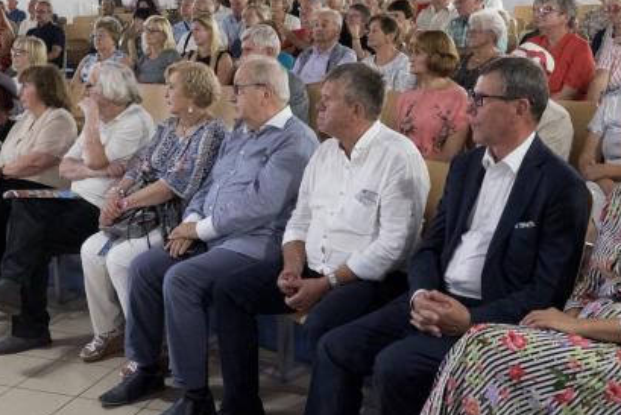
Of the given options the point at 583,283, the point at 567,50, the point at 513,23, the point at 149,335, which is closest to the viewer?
the point at 583,283

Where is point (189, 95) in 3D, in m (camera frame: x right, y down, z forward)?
(-0.44, -0.41, 3.35)

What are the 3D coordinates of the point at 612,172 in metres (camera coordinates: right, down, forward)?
(1.05, -0.12, 3.23)

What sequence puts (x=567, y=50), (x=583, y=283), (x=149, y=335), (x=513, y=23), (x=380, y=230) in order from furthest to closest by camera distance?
(x=513, y=23), (x=567, y=50), (x=149, y=335), (x=380, y=230), (x=583, y=283)

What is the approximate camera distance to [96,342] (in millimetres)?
3539

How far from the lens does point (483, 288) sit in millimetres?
2291

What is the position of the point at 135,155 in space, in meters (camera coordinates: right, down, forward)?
(-0.70, -0.21, 3.65)

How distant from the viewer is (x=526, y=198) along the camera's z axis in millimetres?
2229

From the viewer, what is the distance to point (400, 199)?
8.67ft

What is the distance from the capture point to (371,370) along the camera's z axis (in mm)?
2355

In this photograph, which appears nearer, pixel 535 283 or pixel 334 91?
pixel 535 283

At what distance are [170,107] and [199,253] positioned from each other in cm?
59

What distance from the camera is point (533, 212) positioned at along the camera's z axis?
2.22 meters

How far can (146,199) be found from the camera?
3.35m

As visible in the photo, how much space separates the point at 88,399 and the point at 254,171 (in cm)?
98

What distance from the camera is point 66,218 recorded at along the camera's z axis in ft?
12.0

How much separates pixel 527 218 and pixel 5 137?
2.73m

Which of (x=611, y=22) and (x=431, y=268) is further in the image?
(x=611, y=22)

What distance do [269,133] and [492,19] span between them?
4.09 feet

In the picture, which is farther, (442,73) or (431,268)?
(442,73)

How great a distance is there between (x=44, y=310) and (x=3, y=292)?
0.74 feet

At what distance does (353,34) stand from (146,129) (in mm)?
2172

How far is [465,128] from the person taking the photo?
11.6ft
